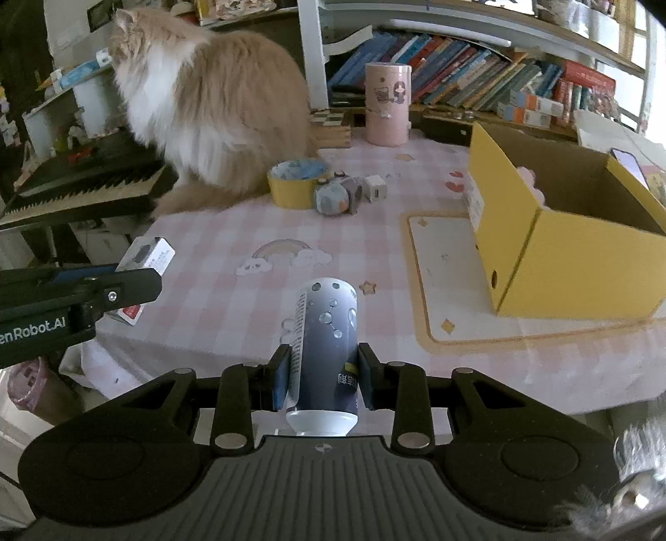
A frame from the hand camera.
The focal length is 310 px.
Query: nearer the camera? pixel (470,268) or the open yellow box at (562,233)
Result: open yellow box at (562,233)
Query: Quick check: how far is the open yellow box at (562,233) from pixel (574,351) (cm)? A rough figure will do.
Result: 12
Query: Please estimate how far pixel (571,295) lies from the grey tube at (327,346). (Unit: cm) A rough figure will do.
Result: 24
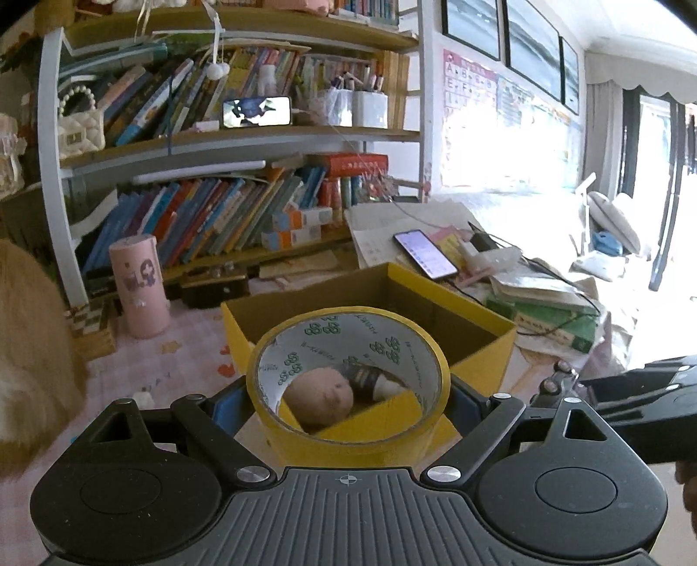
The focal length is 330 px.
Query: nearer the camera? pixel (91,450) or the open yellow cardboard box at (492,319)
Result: pixel (91,450)
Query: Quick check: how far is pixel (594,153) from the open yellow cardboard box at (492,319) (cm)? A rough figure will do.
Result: 361
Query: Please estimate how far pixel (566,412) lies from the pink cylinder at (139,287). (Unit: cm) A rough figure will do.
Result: 54
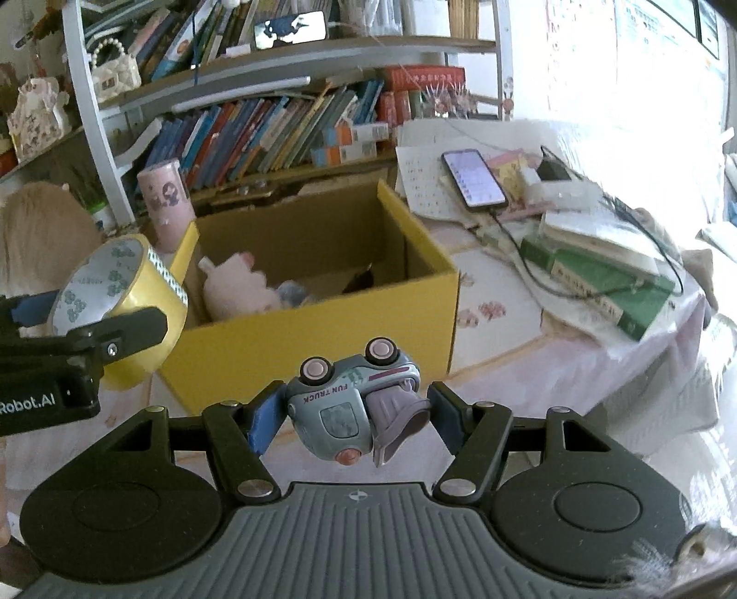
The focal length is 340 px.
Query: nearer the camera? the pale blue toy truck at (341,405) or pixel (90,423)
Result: pale blue toy truck at (341,405)
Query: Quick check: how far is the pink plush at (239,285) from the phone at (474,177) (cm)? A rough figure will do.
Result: 43
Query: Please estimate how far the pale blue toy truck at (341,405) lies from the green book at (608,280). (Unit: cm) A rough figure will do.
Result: 39
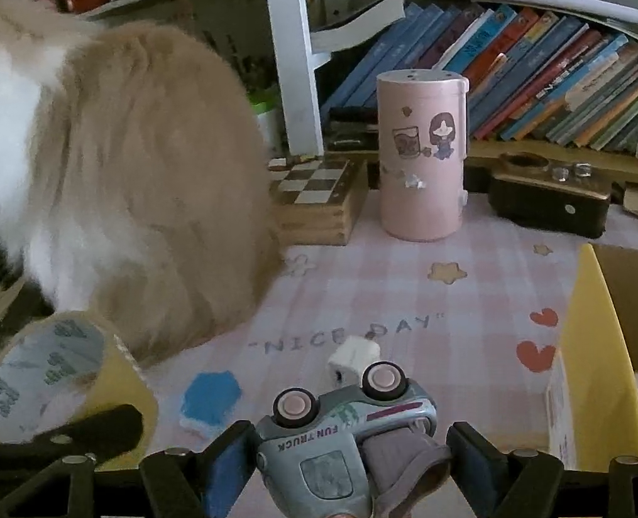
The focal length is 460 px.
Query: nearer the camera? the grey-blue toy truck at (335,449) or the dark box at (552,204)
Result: grey-blue toy truck
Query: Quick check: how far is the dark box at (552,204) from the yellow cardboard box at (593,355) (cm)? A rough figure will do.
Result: 30
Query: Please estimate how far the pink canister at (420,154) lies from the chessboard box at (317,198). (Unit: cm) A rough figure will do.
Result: 11
